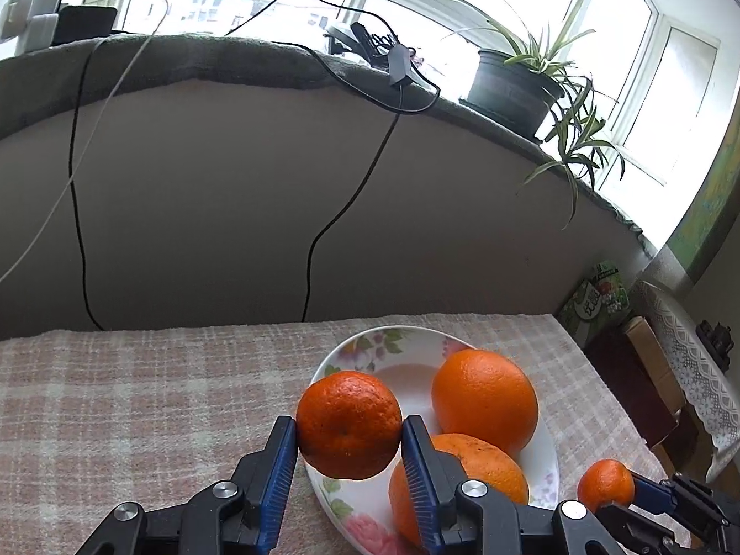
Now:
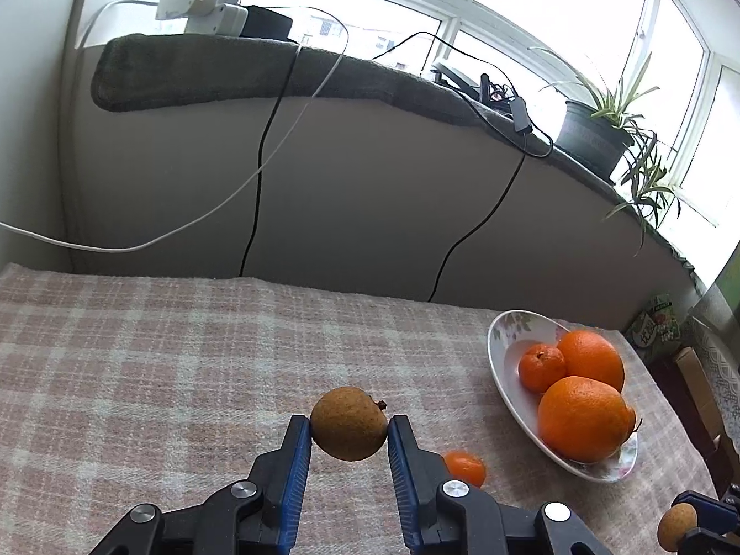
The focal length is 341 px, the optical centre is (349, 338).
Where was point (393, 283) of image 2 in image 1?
[256, 290]
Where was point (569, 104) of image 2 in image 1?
[482, 53]
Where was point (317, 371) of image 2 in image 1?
[100, 452]
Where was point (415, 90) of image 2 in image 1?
[242, 56]
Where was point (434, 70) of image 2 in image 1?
[326, 36]
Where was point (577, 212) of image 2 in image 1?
[489, 178]
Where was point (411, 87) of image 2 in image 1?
[236, 54]
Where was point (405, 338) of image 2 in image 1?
[214, 389]
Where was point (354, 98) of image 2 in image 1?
[164, 84]
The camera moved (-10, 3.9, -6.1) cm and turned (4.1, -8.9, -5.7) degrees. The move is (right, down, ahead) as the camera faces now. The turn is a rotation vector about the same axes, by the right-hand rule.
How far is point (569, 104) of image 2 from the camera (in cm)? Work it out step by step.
In image 1: (482, 53)
Lens distortion: too large to triangulate
Depth: about 40.8 cm
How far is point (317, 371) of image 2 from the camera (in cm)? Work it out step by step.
In image 1: (100, 452)
Lens distortion: too large to triangulate
Depth: about 21.8 cm
